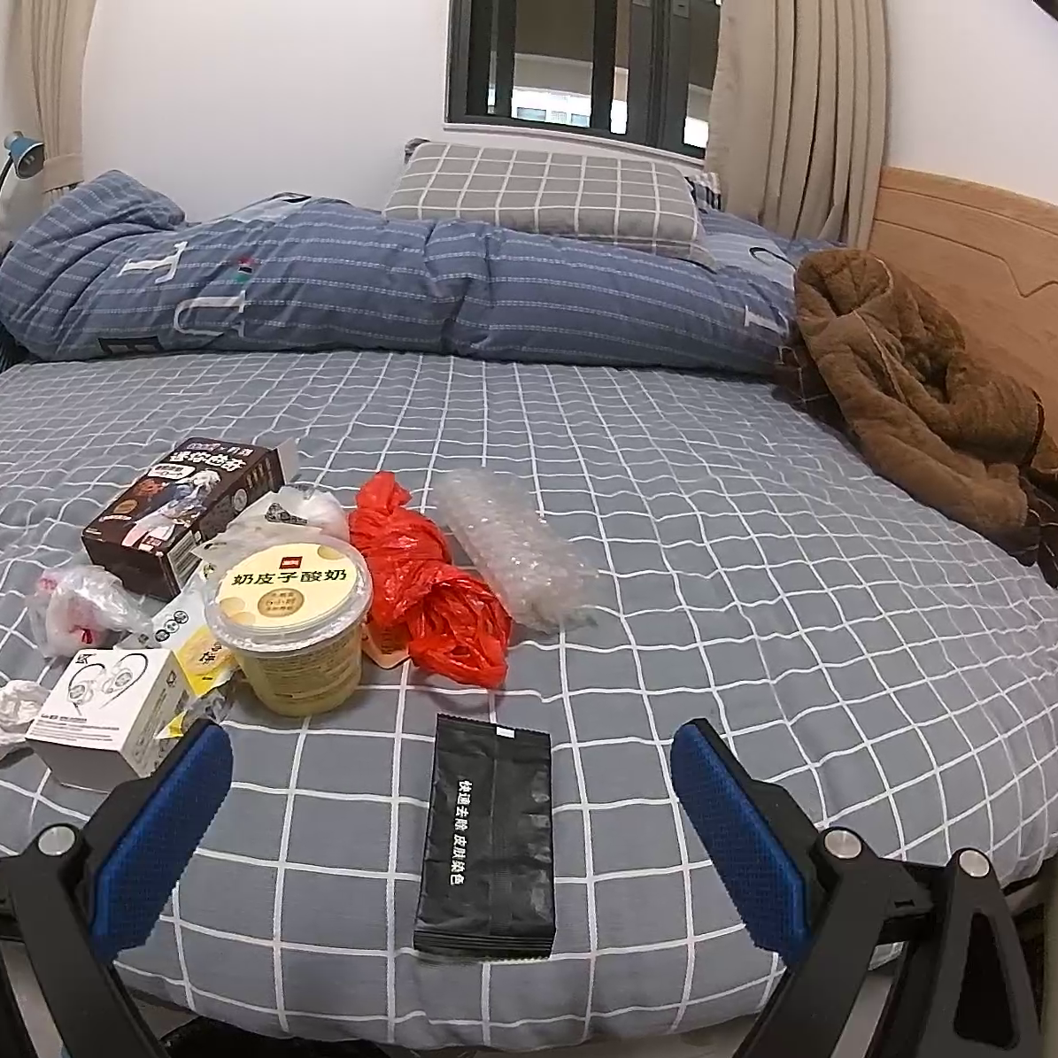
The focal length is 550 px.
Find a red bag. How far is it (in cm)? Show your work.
Position in the image: (450, 613)
Endpoints: (382, 627), (453, 566)
Span in the image = √((453 − 382)² + (627 − 566)²) = 94 px
Actual span ≈ 5.7 cm
Distance = focal length × actual span / span in the image = 550 × 5.7 / 94 = 33.4 cm
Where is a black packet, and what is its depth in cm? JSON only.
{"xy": [489, 889], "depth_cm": 20.5}
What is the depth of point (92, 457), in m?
0.53
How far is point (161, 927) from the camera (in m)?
0.18
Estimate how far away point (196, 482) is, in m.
0.38
